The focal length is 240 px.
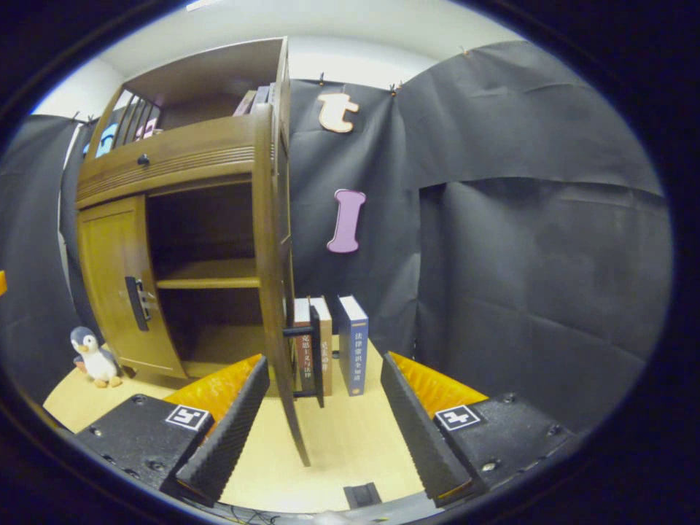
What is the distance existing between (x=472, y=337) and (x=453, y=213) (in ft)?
1.625

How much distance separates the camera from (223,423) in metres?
0.061

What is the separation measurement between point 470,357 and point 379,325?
540mm

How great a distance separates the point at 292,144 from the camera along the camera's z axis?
2.850 ft

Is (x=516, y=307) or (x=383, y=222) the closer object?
(x=516, y=307)

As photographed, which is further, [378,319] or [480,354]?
[378,319]

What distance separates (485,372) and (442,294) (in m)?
0.411

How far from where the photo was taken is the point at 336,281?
1.046 metres

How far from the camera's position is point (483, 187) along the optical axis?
62.6 cm

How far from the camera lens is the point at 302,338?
1.545 ft

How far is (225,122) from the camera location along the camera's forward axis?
0.325m

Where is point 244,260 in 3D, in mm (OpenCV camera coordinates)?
(-313, -7, 644)

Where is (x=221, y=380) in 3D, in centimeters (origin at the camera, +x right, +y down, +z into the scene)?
(-6.8, 7.3, 9.7)

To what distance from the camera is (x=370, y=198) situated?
1.022 m

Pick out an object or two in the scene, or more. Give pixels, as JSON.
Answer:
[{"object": "small penguin plush toy", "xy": [90, 356]}]

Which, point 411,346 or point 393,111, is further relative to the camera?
point 411,346

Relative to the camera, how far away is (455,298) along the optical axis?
0.795 m

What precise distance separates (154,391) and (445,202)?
4.022 ft
